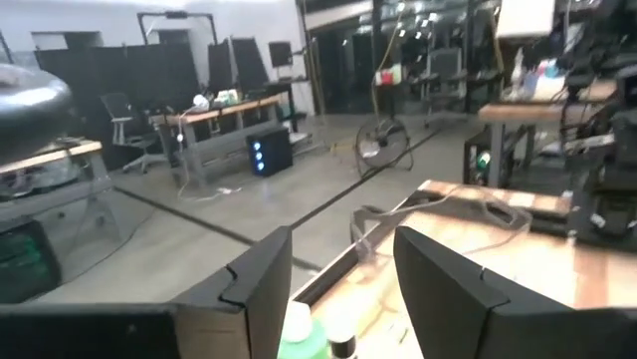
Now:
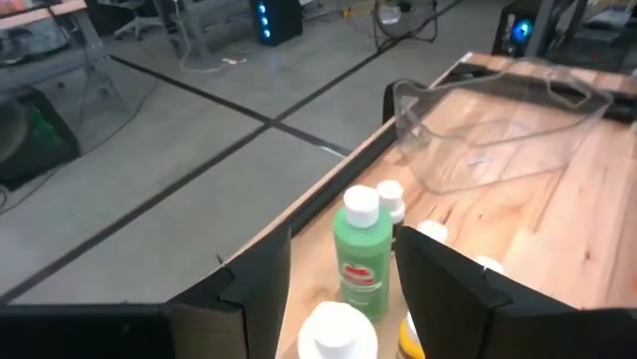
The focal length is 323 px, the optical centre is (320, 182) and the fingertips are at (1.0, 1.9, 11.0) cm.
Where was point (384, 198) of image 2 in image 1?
[344, 318]
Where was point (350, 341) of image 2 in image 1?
out of view
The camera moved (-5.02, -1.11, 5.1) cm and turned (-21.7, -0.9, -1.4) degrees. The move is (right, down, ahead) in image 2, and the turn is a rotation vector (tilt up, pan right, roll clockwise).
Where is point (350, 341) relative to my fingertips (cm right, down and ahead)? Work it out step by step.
Same point in image 1: out of view, so can't triangulate
Depth ≈ 17.7 cm
Right of the camera = (x − centre x) × depth / focal length = (350 − 320) × 17.7 / 323 = 1.6 cm
Down from the camera = (y − centre y) × depth / focal length = (341 − 182) × 17.7 / 323 = 8.7 cm
Offset = (right, down, depth) − fingertips = (1.6, 8.7, 17.7) − (1.0, 1.9, 11.0) = (0.6, 6.8, 6.7) cm
If I closed now, would that point be between the fingertips? no
